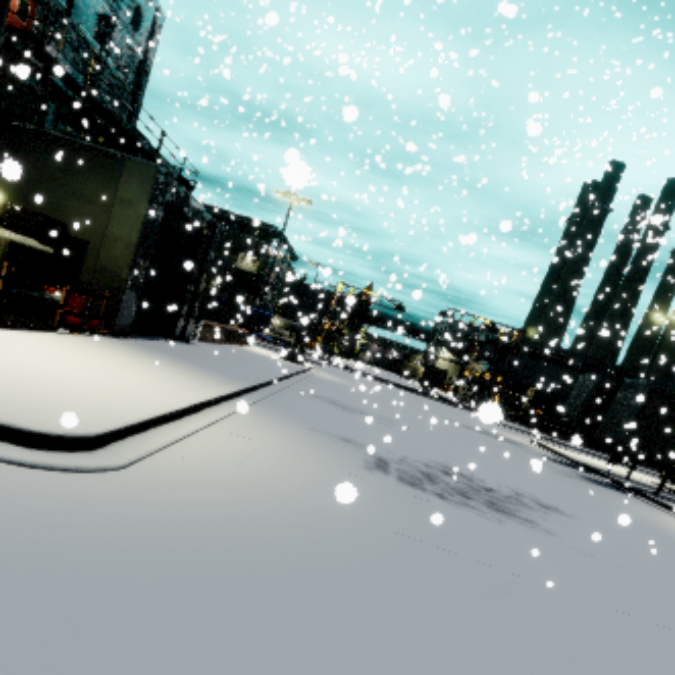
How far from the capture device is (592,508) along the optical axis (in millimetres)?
18190

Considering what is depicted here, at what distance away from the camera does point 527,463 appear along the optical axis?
85.7 feet

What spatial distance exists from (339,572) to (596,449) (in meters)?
66.8

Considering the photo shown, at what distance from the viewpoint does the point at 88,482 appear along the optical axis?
5969mm

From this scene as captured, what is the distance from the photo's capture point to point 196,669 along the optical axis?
3360 millimetres

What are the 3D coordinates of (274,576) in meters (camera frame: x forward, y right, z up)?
(5.19, -0.53, -2.01)

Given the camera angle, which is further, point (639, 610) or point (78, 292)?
point (78, 292)

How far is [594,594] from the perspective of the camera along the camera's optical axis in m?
8.48

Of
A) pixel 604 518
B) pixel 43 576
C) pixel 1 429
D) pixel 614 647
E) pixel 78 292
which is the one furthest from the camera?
pixel 604 518

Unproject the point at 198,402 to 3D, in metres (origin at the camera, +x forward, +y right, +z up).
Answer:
(11.63, -2.54, -1.24)

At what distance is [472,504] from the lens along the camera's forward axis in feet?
40.1

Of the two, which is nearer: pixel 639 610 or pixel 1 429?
pixel 1 429

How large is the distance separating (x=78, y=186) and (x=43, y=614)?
17.5 metres

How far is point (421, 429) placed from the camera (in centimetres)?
2584

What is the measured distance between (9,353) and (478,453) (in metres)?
17.3

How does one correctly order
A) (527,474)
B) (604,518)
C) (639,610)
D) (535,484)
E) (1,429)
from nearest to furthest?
1. (1,429)
2. (639,610)
3. (604,518)
4. (535,484)
5. (527,474)

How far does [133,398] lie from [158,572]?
568 centimetres

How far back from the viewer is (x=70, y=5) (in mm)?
26973

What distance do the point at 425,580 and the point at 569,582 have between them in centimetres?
315

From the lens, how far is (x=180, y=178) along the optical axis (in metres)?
36.3

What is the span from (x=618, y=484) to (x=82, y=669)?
101 feet

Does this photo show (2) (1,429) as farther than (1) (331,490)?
No

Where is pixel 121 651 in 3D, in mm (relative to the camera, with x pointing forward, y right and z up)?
(3267, -1192, -1740)
